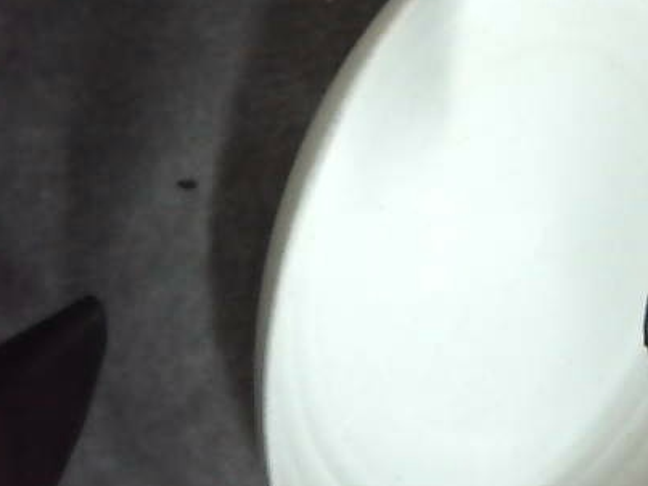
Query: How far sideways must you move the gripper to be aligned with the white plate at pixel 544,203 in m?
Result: Right by 0.046 metres.
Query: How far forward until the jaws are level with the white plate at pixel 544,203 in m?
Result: Approximately 0.082 metres.
